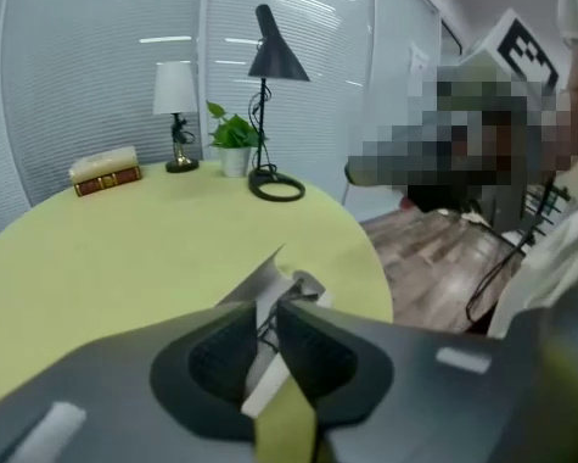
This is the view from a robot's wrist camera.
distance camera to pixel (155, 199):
0.386 metres.
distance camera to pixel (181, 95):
0.425 metres.
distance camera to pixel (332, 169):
1.277 metres.
